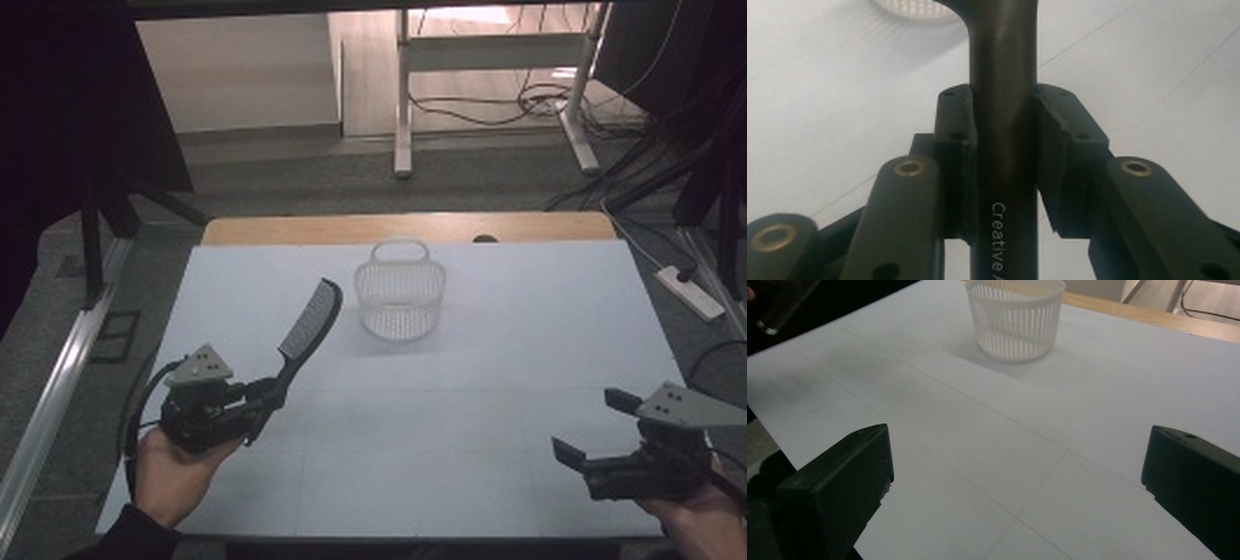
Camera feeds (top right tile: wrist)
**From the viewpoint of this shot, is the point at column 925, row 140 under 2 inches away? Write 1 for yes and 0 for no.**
0

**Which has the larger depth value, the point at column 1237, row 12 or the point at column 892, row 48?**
the point at column 1237, row 12

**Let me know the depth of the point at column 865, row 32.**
about 11.6 inches

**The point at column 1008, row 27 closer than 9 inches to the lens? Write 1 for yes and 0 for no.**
1

